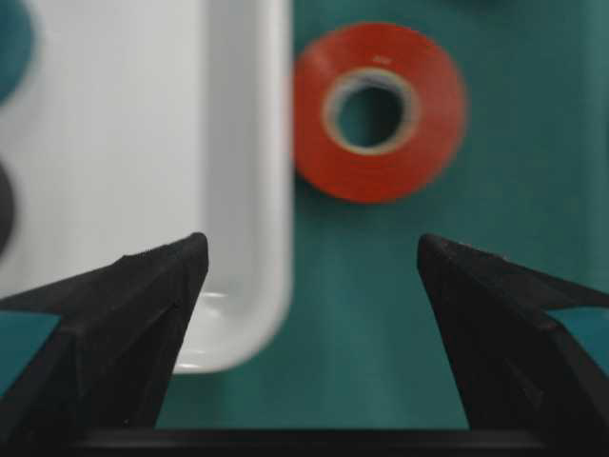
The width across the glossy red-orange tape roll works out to 6.8 centimeters.
